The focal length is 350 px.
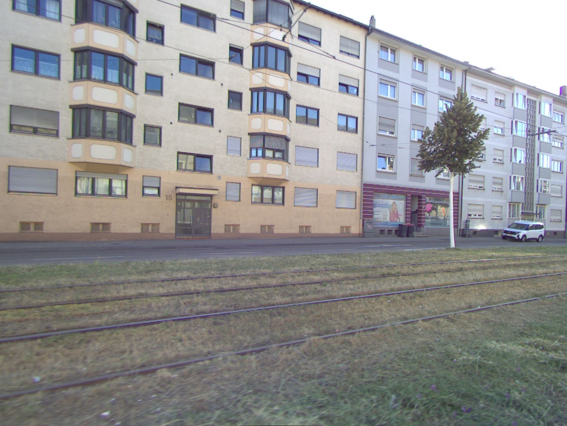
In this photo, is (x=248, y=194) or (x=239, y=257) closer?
(x=239, y=257)

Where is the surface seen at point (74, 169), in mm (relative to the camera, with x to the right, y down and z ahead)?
(-10652, -2135, 17781)

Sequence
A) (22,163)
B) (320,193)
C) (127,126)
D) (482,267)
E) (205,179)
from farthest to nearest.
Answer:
(320,193)
(205,179)
(127,126)
(22,163)
(482,267)

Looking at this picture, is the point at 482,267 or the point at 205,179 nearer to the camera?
the point at 482,267

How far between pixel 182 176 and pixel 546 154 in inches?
1602

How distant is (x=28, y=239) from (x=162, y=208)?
637cm

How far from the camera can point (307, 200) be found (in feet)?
81.5

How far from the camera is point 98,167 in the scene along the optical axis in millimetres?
18298

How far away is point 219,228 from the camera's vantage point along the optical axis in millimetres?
21588

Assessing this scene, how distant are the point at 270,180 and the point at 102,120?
33.8 feet

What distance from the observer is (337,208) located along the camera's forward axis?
85.7 ft

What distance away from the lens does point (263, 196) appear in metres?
25.9

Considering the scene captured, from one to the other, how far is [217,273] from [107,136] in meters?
13.2

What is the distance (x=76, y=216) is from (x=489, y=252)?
19.9 meters

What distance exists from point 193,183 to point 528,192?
122 ft

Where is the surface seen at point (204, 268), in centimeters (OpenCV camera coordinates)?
(-198, 133, 874)

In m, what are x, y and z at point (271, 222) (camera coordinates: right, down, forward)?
(-0.82, 0.62, 23.47)

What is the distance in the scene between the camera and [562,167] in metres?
42.1

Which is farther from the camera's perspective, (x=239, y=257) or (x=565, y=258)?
(x=565, y=258)

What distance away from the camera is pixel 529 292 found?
23.8ft

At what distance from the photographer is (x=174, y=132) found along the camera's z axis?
66.2 feet

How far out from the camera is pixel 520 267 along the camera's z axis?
1116 cm

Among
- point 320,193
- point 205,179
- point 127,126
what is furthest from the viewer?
point 320,193
